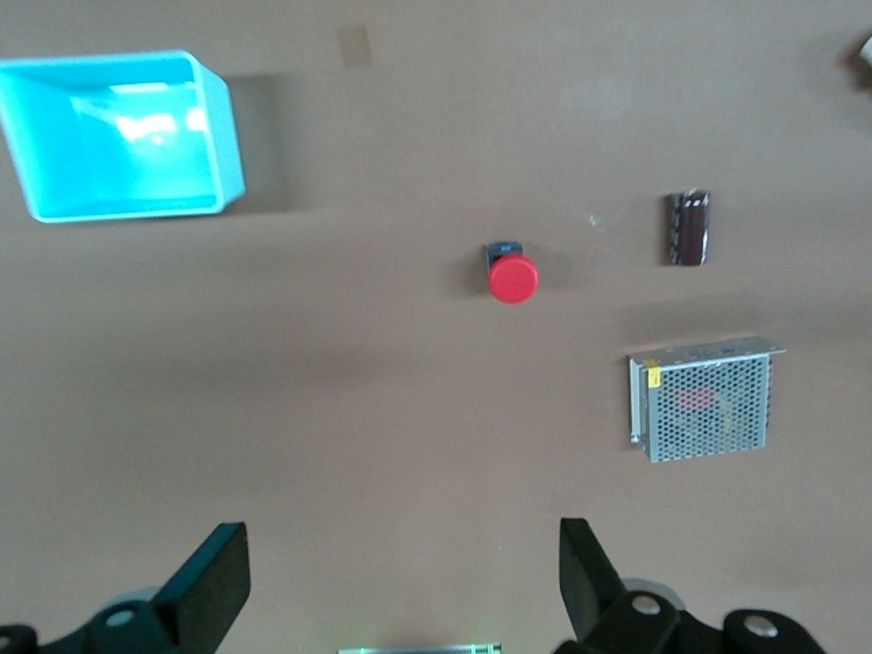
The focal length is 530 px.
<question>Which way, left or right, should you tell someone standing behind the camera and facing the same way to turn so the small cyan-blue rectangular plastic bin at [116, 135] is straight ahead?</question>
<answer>Left.</answer>
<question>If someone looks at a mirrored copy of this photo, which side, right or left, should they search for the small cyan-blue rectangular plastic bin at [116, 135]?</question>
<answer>Right.</answer>
